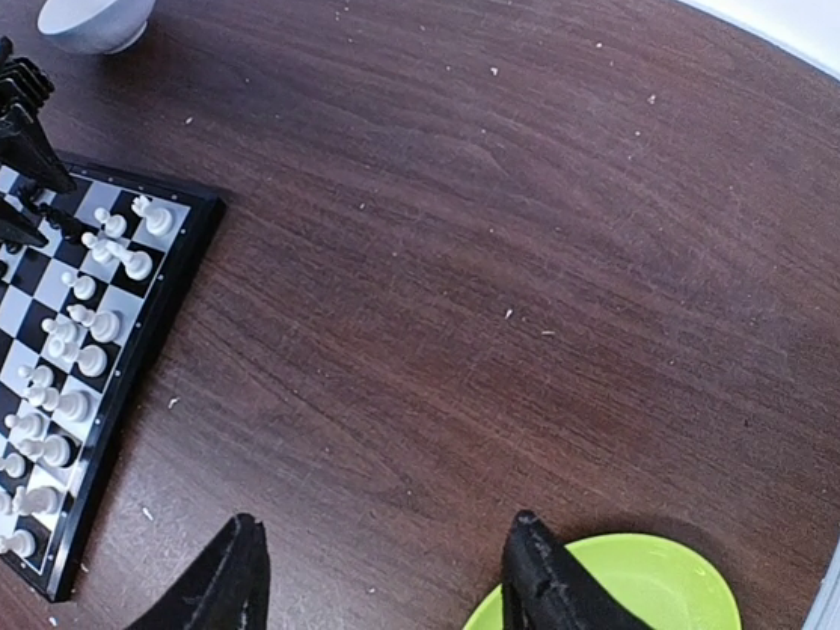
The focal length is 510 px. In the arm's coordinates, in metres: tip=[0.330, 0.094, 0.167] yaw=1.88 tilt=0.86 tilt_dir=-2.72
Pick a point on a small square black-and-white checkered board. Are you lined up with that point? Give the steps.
Small square black-and-white checkered board: at (32, 294)
Spot straight below the gripper: (424, 508)
Offset right in the image ≈ -0.260 m
Offset up in the image ≈ 0.122 m
Image right, in the arm's axes = (cos(yaw), sin(yaw)) = (cos(1.88), sin(1.88)) = (-0.304, 0.953)
Image up, in the arm's axes = (-sin(yaw), cos(yaw)) = (-0.953, -0.304)
Move = offset right × image right + offset up × image up = -0.260 × (-0.304, 0.953) + 0.122 × (-0.953, -0.304) = (-0.037, -0.285) m
Goal = tip + move = (0.330, 0.094) + (-0.037, -0.285) = (0.293, -0.191) m
Length of the move = √((-0.037)² + (-0.285)²) = 0.287 m
Lined up (within 0.02 m)? 0.287 ≥ 0.02, so no
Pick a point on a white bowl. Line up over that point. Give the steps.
White bowl: at (83, 23)
Spot straight below the gripper: (424, 508)
Offset right in the image ≈ -0.250 m
Offset up in the image ≈ 0.338 m
Image right, in the arm's axes = (cos(yaw), sin(yaw)) = (cos(1.88), sin(1.88)) = (-0.304, 0.953)
Image up, in the arm's axes = (-sin(yaw), cos(yaw)) = (-0.953, -0.304)
Move = offset right × image right + offset up × image up = -0.250 × (-0.304, 0.953) + 0.338 × (-0.953, -0.304) = (-0.246, -0.341) m
Goal = tip + move = (0.330, 0.094) + (-0.246, -0.341) = (0.084, -0.247) m
Length of the move = √((-0.246)² + (-0.341)²) = 0.420 m
Already lined up (within 0.02 m)? 0.420 ≥ 0.02, so no
